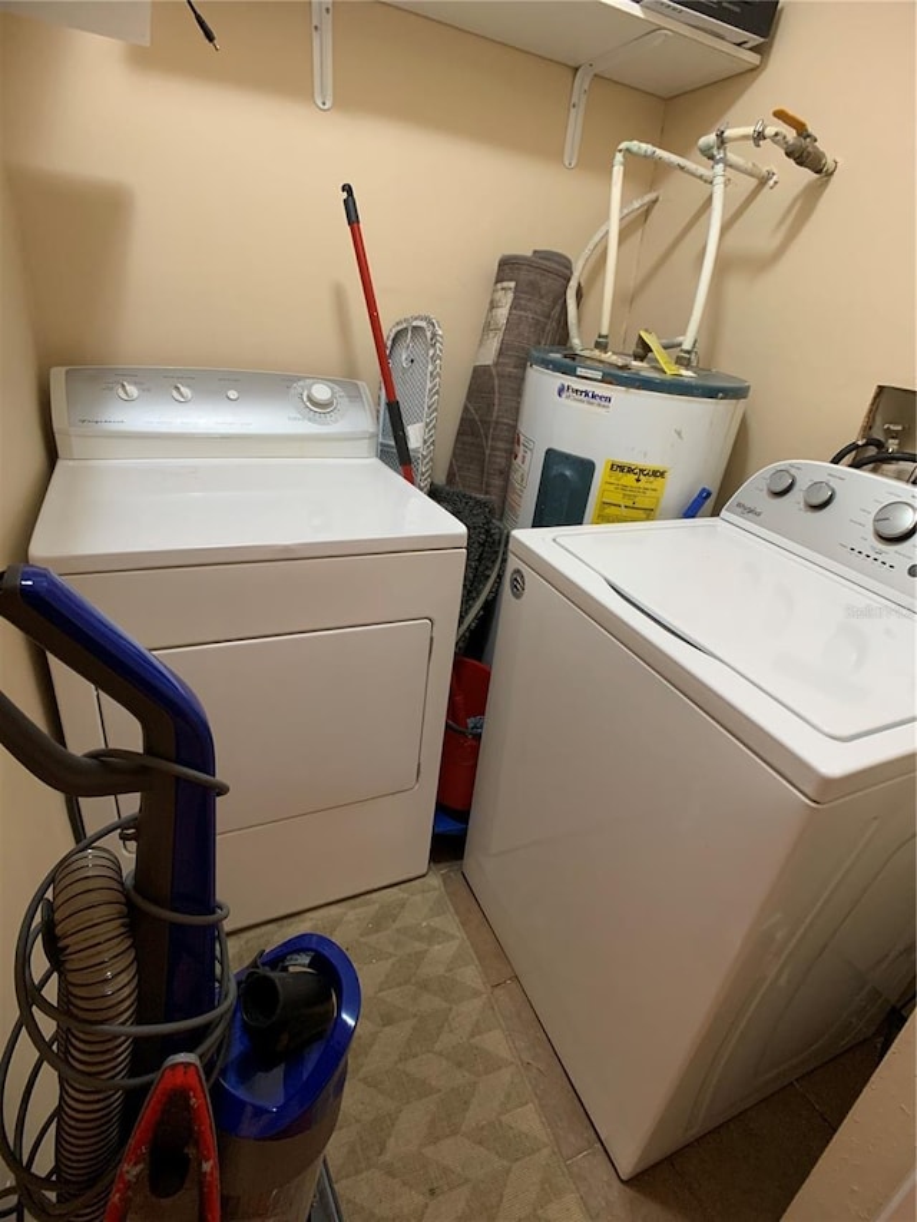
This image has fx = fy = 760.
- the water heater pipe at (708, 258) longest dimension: 0.443 metres
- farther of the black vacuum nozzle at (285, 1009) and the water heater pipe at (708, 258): The water heater pipe
